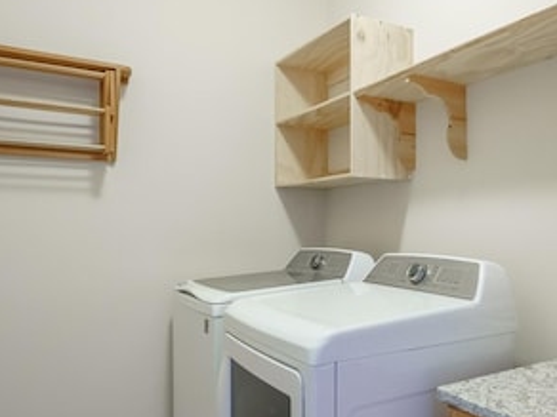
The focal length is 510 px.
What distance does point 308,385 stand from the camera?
1.15 meters

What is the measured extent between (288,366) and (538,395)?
58 centimetres

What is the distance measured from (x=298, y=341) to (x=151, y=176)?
1.46 m

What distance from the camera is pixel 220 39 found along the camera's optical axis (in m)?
2.61

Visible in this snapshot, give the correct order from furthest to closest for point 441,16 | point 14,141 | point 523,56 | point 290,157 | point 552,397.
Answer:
1. point 290,157
2. point 14,141
3. point 441,16
4. point 523,56
5. point 552,397

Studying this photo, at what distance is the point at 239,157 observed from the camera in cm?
260

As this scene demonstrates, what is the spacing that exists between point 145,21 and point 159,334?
1378mm

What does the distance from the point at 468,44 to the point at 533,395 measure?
37.4 inches

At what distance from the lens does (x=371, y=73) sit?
6.45 feet

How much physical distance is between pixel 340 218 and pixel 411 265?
929mm

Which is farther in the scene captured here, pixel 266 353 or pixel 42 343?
pixel 42 343

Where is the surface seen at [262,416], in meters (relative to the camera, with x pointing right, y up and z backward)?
(-0.03, -0.62, -1.56)

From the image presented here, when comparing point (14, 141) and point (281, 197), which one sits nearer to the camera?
point (14, 141)

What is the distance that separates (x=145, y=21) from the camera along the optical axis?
8.17 feet

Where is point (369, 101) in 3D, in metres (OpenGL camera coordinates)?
(0.37, 0.42, -1.99)

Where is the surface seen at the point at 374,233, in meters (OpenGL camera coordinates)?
(0.46, -0.12, -2.33)

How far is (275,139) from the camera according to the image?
8.74 feet

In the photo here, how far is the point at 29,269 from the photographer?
229 centimetres

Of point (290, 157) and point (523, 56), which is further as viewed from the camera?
point (290, 157)

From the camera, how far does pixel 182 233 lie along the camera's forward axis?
250 cm

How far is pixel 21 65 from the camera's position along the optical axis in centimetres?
223

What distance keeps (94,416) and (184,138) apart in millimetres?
1247

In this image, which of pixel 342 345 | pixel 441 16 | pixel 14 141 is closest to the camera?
pixel 342 345
